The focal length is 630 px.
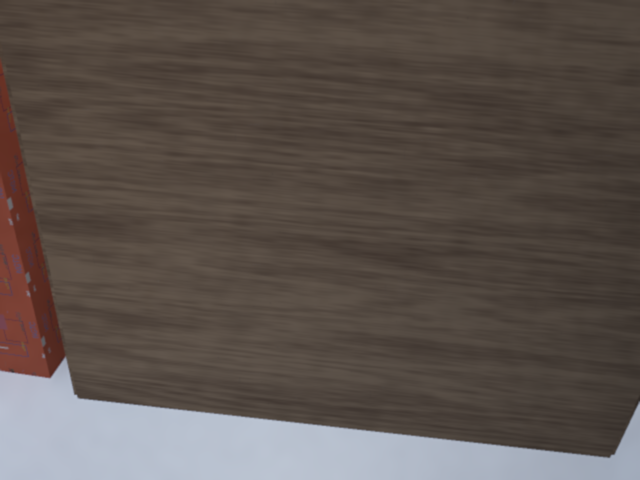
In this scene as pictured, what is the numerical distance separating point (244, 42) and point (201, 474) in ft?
1.03

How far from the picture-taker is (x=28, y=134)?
39.6 cm

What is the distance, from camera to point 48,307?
0.52 metres

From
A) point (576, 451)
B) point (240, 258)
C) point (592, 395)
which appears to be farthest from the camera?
point (576, 451)

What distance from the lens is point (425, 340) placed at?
17.98 inches

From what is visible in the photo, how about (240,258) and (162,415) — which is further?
(162,415)

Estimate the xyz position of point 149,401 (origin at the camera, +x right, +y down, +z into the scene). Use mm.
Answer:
(-141, 134, 519)

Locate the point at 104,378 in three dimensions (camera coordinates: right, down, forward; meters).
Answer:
(-0.175, 0.113, 0.509)

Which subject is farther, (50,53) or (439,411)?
(439,411)

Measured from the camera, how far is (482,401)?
0.48 meters

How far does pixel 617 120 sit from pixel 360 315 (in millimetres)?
208

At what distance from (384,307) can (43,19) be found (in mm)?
281

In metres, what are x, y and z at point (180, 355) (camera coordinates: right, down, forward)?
(-0.109, 0.090, 0.487)

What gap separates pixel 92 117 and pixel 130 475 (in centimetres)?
26.3

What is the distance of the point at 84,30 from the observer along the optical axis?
0.36 meters

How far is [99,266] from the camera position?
17.63 inches

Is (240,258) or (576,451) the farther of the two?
(576,451)

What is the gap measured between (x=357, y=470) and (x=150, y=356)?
18.3 cm

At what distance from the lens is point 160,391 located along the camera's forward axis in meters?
0.51

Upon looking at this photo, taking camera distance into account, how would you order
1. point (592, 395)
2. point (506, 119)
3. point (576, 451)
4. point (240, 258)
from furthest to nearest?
point (576, 451) → point (592, 395) → point (240, 258) → point (506, 119)

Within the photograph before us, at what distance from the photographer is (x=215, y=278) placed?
0.44 m

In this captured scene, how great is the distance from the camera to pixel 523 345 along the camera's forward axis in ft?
1.48

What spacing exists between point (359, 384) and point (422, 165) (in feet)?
0.63
